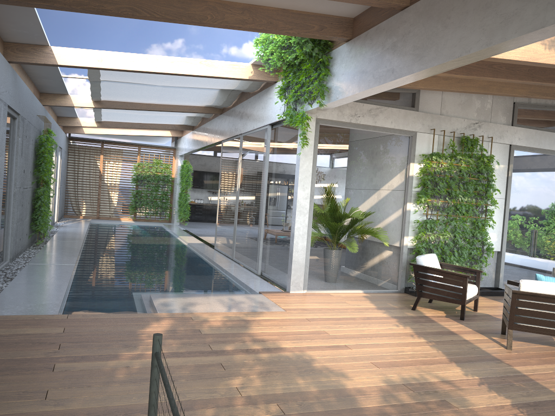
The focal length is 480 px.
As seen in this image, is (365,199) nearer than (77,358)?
No

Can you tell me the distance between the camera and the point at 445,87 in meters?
7.37

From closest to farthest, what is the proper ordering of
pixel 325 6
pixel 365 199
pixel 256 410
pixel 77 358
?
pixel 256 410, pixel 77 358, pixel 325 6, pixel 365 199

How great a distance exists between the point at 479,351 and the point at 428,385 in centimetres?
134

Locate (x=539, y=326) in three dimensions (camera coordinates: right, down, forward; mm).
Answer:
(2758, 1252, 5058)

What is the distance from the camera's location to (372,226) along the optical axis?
7.70 metres

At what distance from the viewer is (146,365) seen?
12.8ft

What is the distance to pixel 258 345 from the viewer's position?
4.60 m

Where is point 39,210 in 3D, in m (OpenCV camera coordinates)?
(-4.86, 0.06, 9.81)

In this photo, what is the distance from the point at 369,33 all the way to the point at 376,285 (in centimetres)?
404

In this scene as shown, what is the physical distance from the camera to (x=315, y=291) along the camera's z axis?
737 cm

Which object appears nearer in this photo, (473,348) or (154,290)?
(473,348)

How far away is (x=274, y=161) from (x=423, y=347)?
450 centimetres

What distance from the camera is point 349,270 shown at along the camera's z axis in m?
7.60

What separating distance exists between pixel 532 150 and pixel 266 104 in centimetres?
490

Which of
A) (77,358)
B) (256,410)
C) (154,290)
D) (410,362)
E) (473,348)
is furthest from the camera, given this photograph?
(154,290)

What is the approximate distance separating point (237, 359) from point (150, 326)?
1246 mm

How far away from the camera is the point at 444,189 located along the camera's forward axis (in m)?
7.85

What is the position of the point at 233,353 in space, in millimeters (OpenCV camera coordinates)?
(-393, 1312, 4332)

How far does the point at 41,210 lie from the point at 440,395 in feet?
29.2

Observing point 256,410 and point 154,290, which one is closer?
point 256,410

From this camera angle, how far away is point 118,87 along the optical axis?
994 centimetres

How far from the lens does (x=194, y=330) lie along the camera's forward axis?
16.2 ft
